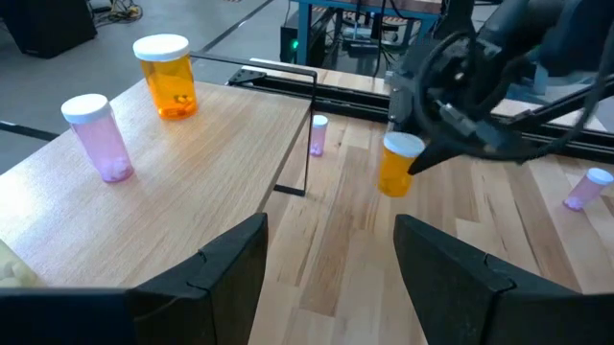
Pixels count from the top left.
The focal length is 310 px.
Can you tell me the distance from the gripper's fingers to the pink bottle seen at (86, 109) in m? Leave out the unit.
0.185
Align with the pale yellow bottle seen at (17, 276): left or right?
left
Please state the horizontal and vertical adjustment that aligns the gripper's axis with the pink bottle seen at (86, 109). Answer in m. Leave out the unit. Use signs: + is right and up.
(-0.152, 0.028)
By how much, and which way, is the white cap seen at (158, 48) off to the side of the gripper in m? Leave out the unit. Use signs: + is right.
-0.137
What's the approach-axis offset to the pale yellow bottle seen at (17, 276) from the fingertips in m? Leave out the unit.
0.046
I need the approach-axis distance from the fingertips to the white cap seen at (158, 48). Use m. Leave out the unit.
0.182
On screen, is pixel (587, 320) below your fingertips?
yes
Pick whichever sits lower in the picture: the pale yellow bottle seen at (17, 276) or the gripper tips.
the pale yellow bottle seen at (17, 276)
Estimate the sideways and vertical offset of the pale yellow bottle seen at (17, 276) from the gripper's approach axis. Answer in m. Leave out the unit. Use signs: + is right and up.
(-0.174, -0.057)
